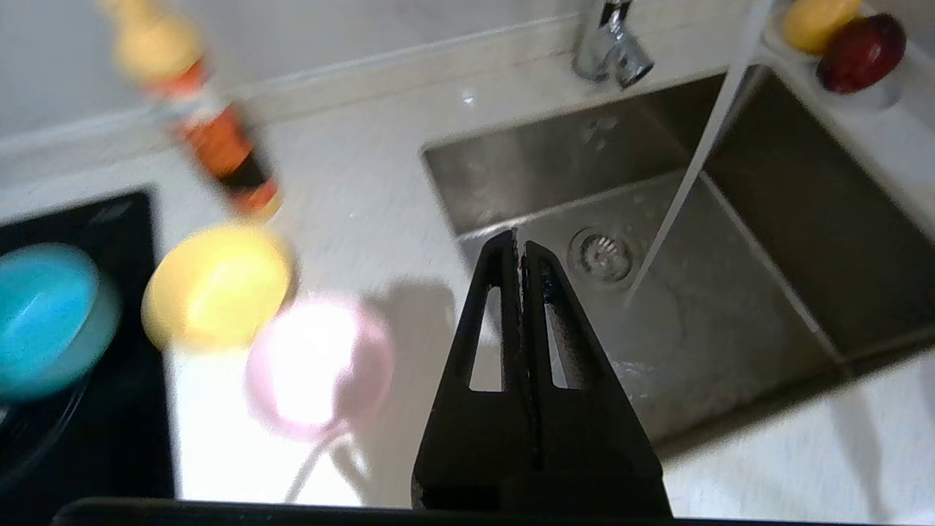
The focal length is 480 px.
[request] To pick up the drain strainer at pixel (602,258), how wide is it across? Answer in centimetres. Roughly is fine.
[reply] 10
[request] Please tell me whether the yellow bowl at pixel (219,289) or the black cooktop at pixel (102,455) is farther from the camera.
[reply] yellow bowl
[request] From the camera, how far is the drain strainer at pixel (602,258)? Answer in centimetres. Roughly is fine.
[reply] 74
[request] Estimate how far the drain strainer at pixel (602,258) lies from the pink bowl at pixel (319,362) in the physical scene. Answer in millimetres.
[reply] 470
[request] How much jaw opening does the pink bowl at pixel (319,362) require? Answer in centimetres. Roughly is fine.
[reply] 12
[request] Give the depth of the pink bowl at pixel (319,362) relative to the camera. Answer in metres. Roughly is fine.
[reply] 0.44
